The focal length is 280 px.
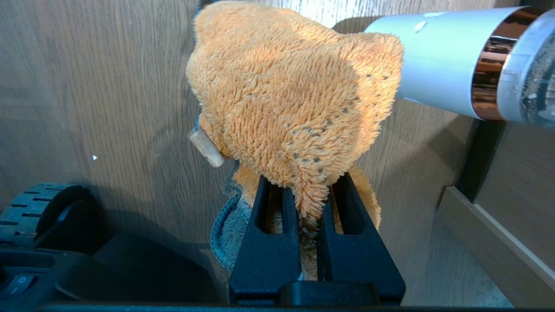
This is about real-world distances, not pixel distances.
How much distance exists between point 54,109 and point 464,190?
611 mm

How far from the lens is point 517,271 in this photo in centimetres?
29.4

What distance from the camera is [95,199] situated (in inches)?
18.69

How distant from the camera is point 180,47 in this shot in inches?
14.70

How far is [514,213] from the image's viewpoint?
0.308m

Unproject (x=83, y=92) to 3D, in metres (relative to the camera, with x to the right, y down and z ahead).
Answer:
(-0.286, -0.095, 0.403)

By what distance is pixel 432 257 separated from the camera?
467mm

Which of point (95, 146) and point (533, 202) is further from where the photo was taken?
point (95, 146)

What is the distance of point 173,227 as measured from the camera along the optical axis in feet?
1.610

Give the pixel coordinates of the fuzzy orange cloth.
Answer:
[295,100]

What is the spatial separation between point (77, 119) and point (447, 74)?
1.577 ft

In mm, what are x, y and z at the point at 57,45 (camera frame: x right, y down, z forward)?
(-303, -154, 378)

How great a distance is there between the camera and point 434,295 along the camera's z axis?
50.1cm

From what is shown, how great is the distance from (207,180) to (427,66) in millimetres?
347

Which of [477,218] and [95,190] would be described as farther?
[95,190]

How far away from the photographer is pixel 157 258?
46.4 centimetres

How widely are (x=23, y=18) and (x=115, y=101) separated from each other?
14.7cm
